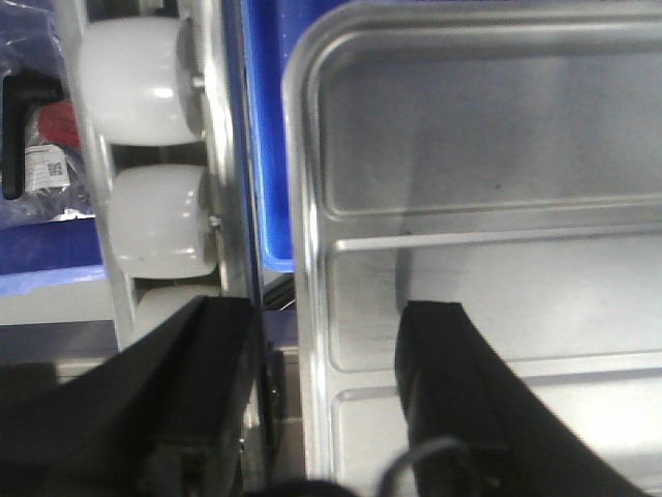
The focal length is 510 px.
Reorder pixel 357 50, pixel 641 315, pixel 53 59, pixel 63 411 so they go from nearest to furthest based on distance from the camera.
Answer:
pixel 63 411 < pixel 357 50 < pixel 641 315 < pixel 53 59

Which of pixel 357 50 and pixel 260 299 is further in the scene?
pixel 260 299

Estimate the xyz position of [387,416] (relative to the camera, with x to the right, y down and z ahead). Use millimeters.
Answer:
(18, 51, 136)

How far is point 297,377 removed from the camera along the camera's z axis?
6.45 inches

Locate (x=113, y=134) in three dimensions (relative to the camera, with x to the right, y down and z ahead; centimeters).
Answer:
(-4.7, -2.1, 11.8)

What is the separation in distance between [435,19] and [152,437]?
89 mm

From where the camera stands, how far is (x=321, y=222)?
0.374 feet

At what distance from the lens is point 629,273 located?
0.126 meters

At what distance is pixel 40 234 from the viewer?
0.620m

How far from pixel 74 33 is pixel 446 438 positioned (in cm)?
11.5

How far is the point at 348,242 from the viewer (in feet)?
0.382

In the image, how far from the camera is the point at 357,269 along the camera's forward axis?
119mm

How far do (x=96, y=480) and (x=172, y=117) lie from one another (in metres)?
0.076

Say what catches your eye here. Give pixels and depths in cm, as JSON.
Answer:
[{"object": "tray", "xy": [486, 136], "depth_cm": 11.0}]

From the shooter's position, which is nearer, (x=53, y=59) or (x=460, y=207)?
(x=460, y=207)

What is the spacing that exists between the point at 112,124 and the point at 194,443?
73 millimetres

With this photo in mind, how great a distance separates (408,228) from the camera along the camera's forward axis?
11.6 cm

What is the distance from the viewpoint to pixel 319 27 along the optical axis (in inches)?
4.12
